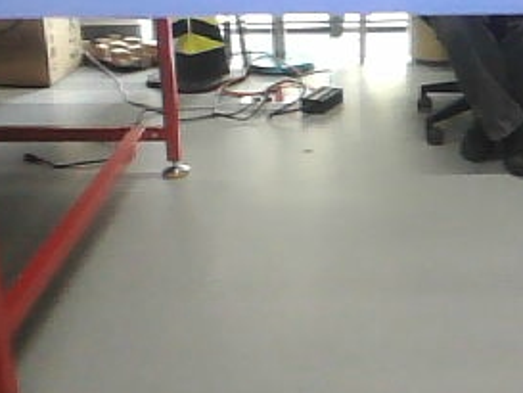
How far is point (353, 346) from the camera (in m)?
1.93
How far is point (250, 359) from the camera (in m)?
1.85
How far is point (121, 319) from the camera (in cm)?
200.6
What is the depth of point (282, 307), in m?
2.02
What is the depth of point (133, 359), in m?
1.87
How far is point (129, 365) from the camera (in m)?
1.85
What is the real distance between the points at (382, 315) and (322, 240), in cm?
45.8
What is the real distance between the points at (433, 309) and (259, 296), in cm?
37.6
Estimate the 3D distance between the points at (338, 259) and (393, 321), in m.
0.36
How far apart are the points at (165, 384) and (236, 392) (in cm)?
13.2
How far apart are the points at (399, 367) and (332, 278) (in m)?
0.41
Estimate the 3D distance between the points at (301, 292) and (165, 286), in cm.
31.4
